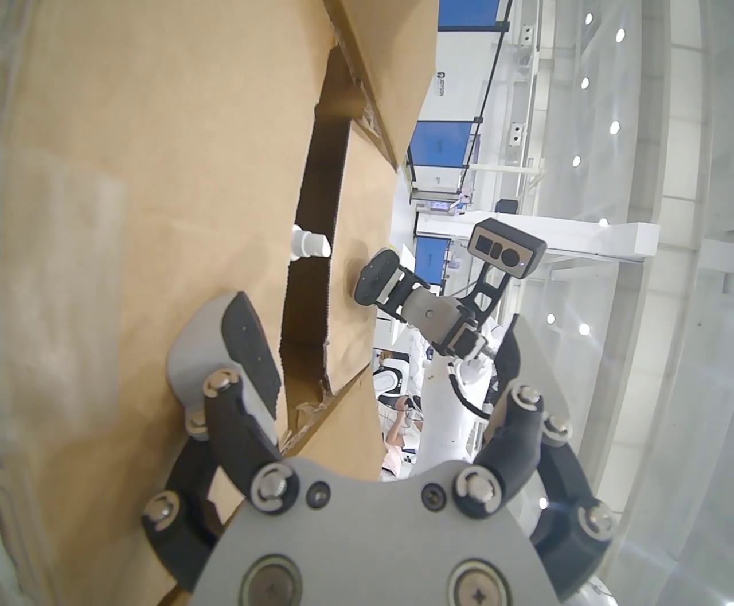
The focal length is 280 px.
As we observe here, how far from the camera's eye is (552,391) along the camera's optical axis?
0.085 metres

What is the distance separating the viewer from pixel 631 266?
4.194 m

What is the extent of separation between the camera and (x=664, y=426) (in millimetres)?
3679

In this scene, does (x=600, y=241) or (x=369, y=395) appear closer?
(x=369, y=395)

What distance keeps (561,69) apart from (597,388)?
227.13 inches

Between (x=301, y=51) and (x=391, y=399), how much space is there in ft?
6.923

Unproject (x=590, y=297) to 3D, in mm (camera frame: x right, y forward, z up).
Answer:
(3905, 4810, 88)

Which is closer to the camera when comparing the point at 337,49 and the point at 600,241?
the point at 337,49

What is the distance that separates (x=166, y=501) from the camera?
0.209 feet

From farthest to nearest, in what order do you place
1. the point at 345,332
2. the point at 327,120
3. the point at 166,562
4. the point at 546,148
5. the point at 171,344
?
1. the point at 546,148
2. the point at 345,332
3. the point at 327,120
4. the point at 171,344
5. the point at 166,562

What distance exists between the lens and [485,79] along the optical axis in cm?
258.8

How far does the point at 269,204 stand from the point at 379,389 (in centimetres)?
194.4

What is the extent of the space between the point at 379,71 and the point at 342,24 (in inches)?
1.89

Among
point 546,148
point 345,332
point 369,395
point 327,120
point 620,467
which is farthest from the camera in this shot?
point 546,148

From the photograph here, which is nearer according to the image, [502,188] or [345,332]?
[345,332]

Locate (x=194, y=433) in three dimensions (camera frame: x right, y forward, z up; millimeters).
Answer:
(-50, 74, -37)

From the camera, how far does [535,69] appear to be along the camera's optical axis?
465.9cm

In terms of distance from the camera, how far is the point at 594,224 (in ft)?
14.354

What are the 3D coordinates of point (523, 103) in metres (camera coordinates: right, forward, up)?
(2.774, 4.874, 3.708)

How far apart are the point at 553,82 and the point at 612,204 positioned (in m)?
2.581

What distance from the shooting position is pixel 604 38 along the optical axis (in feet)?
13.333

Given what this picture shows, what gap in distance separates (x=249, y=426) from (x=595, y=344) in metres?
6.004

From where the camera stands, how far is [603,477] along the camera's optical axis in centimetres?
409.5
